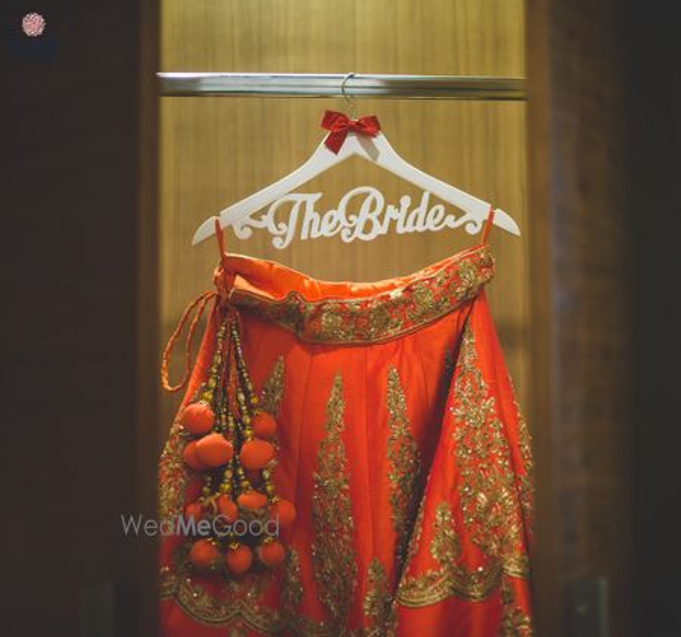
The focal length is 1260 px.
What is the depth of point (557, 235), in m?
1.18
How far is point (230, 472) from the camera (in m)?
1.62
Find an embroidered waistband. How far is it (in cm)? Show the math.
Location: (354, 300)
Opposite edges: (230, 300), (478, 291)
Size in the image = √((478 - 230)² + (300 - 291)²) = 248 px
Physical size ≈ 33.2 cm
Depth = focal length · physical size / size in the image = 1260 · 33.2 / 248 = 168.7 cm
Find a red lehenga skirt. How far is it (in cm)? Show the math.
Location: (370, 460)
Opposite edges: (351, 633), (391, 279)
Size in the image = √((391 - 351)² + (633 - 279)²) = 356 px
Physical size ≈ 47.0 cm
Depth = focal length · physical size / size in the image = 1260 · 47.0 / 356 = 166.3 cm
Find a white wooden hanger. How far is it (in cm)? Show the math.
Location: (326, 162)
Opposite edges: (199, 229), (510, 217)
Size in the image = √((510 - 199)² + (229 - 217)²) = 311 px
Physical size ≈ 42.8 cm
Depth = focal length · physical size / size in the image = 1260 · 42.8 / 311 = 173.4 cm
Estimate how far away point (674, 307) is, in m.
1.23
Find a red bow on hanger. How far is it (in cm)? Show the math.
Location: (345, 126)
Opposite edges: (323, 127), (380, 124)
Size in the image = √((380 - 323)² + (127 - 124)²) = 57 px
Physical size ≈ 8.0 cm
Depth = focal length · physical size / size in the image = 1260 · 8.0 / 57 = 176.8 cm
